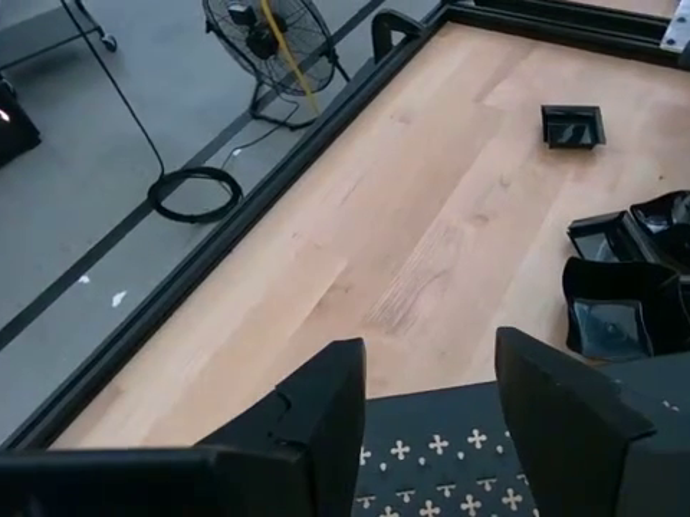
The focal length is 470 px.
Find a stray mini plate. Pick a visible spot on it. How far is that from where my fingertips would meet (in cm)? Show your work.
Where the fingertips would meet: at (424, 344), depth ≈ 11.0 cm
Stray mini plate: at (574, 129), depth ≈ 50.1 cm
Forward = object depth - fingertip depth = 50.1 - 11.0 = 39.1 cm
Right of the fingertips ≈ 19.8 cm
Down from the fingertips ≈ -16.3 cm
Total distance = sqrt(forward^2 + right^2 + down^2) = sqrt(39.1^2 + 19.8^2 + (-16.3)^2) = 46.8 cm
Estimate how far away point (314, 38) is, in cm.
166.6
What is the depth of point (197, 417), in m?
0.372
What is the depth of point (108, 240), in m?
1.716
